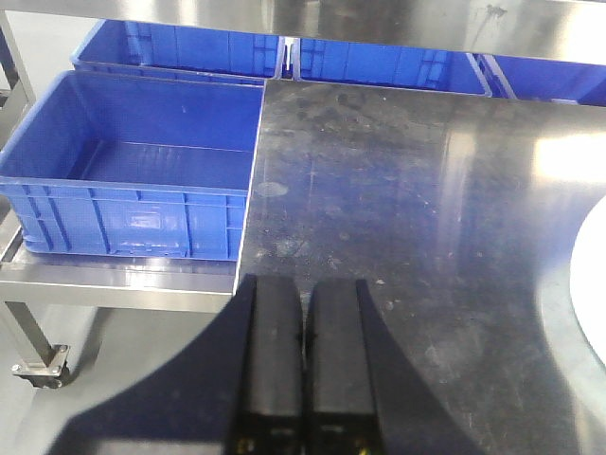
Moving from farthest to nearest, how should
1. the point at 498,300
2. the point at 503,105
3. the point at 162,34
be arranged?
the point at 162,34 > the point at 503,105 > the point at 498,300

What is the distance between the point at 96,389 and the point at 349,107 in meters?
0.977

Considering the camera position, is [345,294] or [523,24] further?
[523,24]

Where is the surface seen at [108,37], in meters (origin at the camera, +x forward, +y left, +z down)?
(1.109, 0.424, -0.387)

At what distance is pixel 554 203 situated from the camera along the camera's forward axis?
383 mm

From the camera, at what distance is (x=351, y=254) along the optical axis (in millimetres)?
330

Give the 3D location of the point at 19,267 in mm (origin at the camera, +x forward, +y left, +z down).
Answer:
(771, 440, 105)

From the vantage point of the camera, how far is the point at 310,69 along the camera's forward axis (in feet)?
3.377

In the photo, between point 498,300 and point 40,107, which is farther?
point 40,107

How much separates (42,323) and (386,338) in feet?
4.317

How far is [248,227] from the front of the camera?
0.343m

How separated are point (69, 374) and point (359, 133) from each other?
3.358 feet

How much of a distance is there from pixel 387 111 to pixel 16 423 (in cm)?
106.6

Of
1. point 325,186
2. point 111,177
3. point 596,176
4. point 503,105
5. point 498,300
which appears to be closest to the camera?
point 498,300

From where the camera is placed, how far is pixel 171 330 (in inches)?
48.24

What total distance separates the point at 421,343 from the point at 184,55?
114.6cm

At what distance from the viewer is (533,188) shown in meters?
0.395

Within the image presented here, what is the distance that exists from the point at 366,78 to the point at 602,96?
54.7 cm

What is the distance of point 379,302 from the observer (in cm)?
29.9

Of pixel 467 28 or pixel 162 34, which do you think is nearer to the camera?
pixel 467 28

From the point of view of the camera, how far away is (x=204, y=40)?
1.230 m

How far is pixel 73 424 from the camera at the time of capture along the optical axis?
6.1 centimetres

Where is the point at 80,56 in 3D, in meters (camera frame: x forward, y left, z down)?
(0.954, 0.422, -0.295)
